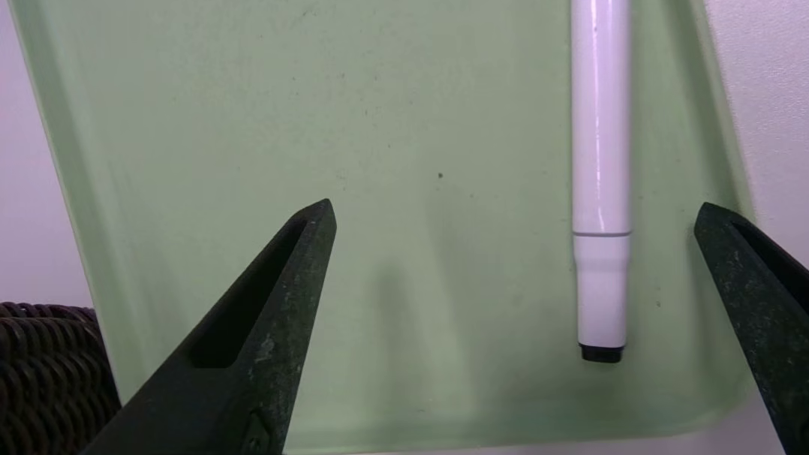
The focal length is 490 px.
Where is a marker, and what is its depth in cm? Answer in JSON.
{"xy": [600, 188], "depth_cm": 13.0}
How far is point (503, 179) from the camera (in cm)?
15.3
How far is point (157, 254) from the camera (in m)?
0.215
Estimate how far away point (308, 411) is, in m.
0.193
